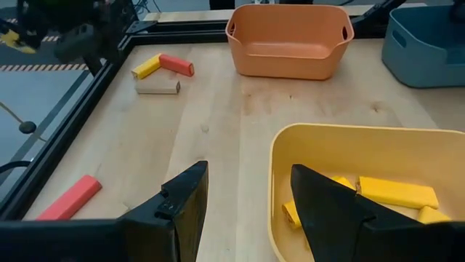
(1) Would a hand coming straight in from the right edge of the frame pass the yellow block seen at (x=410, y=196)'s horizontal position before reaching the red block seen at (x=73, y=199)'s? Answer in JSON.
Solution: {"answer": "yes"}
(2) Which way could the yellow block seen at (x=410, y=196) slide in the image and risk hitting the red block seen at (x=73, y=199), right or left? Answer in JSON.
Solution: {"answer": "left"}
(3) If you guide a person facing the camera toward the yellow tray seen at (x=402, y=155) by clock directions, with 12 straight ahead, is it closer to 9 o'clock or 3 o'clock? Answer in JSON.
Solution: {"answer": "9 o'clock"}
